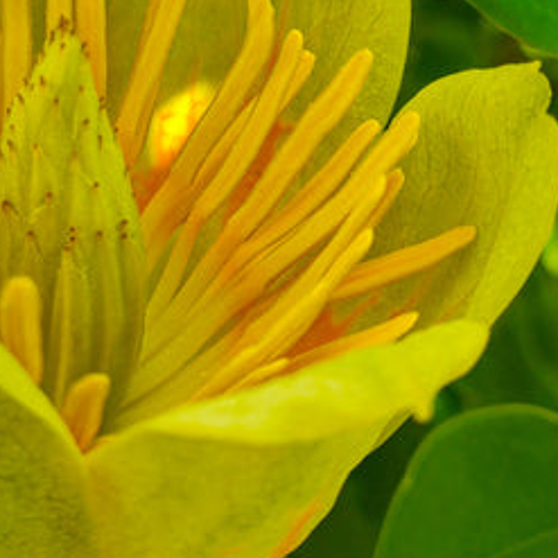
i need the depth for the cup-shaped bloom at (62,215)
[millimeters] 142 millimeters
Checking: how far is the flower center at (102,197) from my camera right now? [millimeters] 142 millimeters
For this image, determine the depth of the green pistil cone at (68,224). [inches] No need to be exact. 6 inches
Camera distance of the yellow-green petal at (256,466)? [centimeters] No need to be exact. 12 centimeters
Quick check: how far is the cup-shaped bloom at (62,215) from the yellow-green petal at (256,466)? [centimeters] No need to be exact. 3 centimeters
